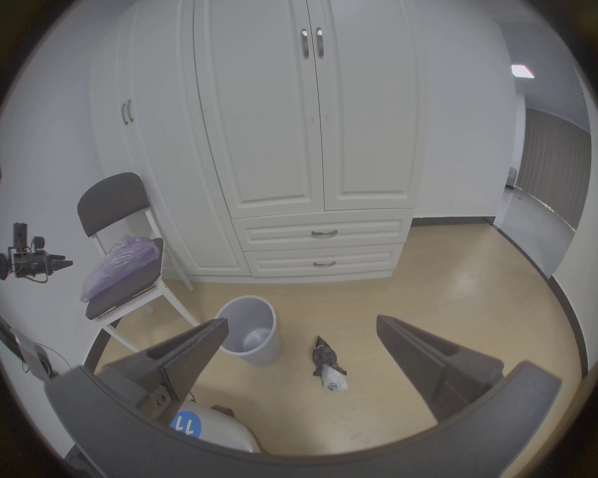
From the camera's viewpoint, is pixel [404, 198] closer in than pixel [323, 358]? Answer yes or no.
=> No.
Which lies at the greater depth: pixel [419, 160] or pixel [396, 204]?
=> Of pixel [419, 160] and pixel [396, 204], the one with the larger depth is pixel [396, 204].
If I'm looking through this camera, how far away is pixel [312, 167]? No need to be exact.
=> The camera sees pixel [312, 167] at a depth of 54 centimeters.
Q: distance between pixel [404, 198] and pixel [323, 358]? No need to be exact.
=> Measured point to point, pixel [404, 198] and pixel [323, 358] are 68 centimeters apart.
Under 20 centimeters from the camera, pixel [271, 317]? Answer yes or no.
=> No.
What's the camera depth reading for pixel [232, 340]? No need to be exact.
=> From where the picture was taken, pixel [232, 340] is about 56 centimeters away.
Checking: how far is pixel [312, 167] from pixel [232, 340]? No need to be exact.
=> The segment joining pixel [312, 167] and pixel [232, 340] has a length of 73 centimeters.
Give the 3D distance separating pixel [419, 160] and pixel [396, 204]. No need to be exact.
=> The vector from pixel [419, 160] to pixel [396, 204] has a length of 20 centimeters.
